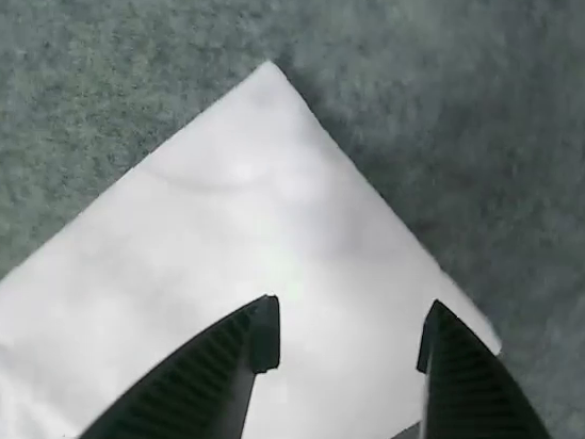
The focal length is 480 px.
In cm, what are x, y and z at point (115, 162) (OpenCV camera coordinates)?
(-6.8, -2.2, 19.0)

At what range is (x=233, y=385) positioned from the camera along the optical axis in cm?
9.9

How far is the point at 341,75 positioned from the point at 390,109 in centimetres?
2.4

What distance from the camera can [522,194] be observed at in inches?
7.84

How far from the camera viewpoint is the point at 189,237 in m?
0.193

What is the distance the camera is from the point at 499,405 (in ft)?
0.288

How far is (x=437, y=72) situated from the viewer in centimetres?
19.6

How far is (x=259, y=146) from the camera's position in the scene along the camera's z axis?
19.3 centimetres

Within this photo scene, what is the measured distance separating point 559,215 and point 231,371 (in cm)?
16.4

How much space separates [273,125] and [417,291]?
9.0cm

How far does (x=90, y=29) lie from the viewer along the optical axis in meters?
0.188

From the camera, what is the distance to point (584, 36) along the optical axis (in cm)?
19.9

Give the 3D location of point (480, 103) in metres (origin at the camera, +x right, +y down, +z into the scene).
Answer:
(0.077, -0.048, 0.197)

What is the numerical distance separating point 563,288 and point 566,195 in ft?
0.130

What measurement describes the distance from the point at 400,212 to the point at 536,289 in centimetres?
6.8

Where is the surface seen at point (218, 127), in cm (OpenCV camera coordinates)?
(-2.9, -3.6, 19.2)

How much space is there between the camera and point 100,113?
0.621ft

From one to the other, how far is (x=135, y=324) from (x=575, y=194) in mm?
190
